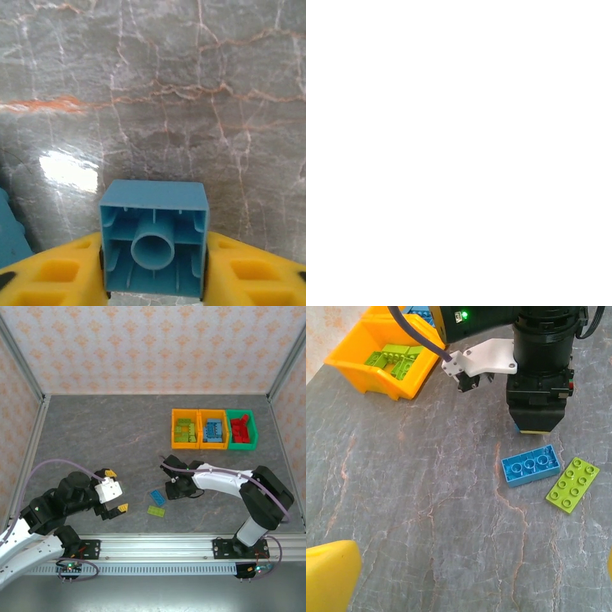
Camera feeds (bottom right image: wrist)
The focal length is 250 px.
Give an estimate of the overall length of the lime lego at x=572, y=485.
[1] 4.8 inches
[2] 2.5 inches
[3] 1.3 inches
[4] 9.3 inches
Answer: 2
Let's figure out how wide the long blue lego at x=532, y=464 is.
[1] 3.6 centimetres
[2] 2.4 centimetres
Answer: 1
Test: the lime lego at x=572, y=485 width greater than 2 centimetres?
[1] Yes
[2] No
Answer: 1
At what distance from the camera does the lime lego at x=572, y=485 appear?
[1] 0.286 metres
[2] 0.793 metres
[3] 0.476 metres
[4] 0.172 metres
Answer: 1
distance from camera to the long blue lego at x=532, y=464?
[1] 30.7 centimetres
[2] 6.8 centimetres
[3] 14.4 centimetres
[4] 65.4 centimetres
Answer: 1
